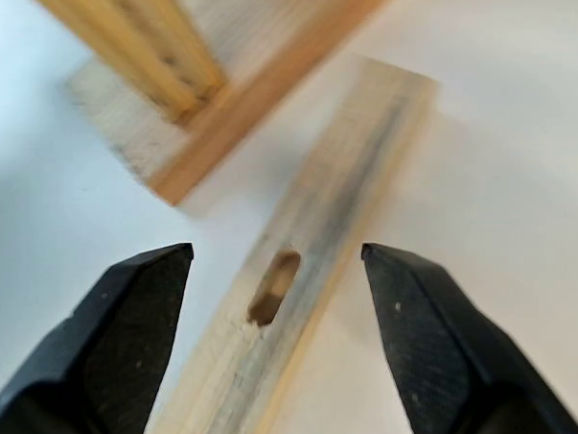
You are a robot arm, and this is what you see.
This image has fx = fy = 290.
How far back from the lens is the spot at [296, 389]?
10.6 cm.

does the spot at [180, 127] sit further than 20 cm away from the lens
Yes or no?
No.

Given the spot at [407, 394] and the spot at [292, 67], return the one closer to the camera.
The spot at [407, 394].

